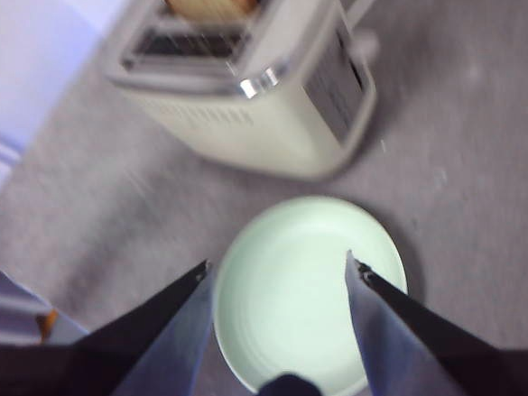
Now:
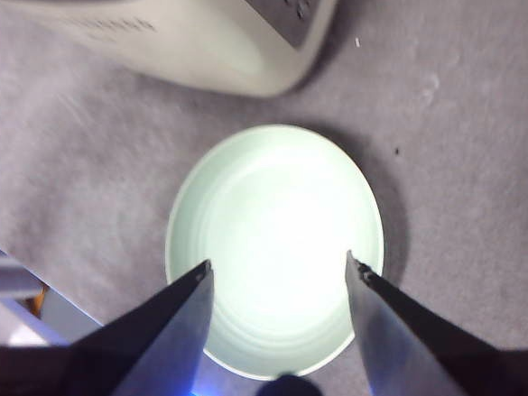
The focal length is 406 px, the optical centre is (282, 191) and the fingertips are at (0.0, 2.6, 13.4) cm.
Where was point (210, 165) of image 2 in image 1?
[257, 228]
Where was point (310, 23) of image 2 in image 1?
[351, 128]
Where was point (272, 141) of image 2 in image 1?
[313, 208]
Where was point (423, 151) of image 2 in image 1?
[435, 223]
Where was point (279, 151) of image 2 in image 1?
[319, 217]
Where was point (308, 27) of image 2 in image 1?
[349, 130]
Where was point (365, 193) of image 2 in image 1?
[390, 249]
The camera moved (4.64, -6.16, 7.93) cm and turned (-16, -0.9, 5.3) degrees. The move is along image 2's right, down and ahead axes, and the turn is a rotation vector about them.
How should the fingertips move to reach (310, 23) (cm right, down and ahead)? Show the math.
Match in image 1: (351, 128)
Lens distortion: small
Corrected for the turn = (351, 128) rotated by (16, 0.9, -5.3) degrees = (352, -4)
Disparity in x = 352 - 310 = 42 px
Pixels from centre = 352 - 282 = 70 px
Depth = (focal length · move right - pixels from centre · move ahead) / disparity = (406 · 4.64 - 70 · 7.93) / 42 = (1883.84 - 555.1) / 42 = 1328.74 / 42 = 31.6 cm
Right of the camera = (x - centre x) · depth / focal length = (310 - 282) · 31.6 / 406 = 2.2 cm
Down from the camera = (y - centre y) · depth / focal length = (23 - 191) · 31.6 / 406 = -13.1 cm
From the fingertips = (right, down, depth) - fingertips = (2.2, -13.1, 31.6) - (0.0, 2.6, 13.4) = (2.2, -15.7, 18.2) cm
Between the fingers? no
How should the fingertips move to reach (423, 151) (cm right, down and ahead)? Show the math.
Match in image 1: (435, 223)
Lens distortion: small
Corrected for the turn = (435, 223) rotated by (16, 0.9, -5.3) degrees = (443, 93)
Disparity in y = 93 - 151 = -58 px
Pixels from centre = 93 - 191 = -98 px
Depth = (focal length · move down - pixels from centre · move ahead) / disparity = (406 · (-6.16) - (-98) · 7.93) / (-58) = (-2500.96 - (-777.14)) / (-58) = -1723.82 / (-58) = 29.7 cm
Right of the camera = (x - centre x) · depth / focal length = (423 - 282) · 29.7 / 406 = 10.3 cm
Down from the camera = (y - centre y) · depth / focal length = (151 - 191) · 29.7 / 406 = -2.9 cm
From the fingertips = (right, down, depth) - fingertips = (10.3, -2.9, 29.7) - (0.0, 2.6, 13.4) = (10.3, -5.5, 16.3) cm
Between the fingers? no
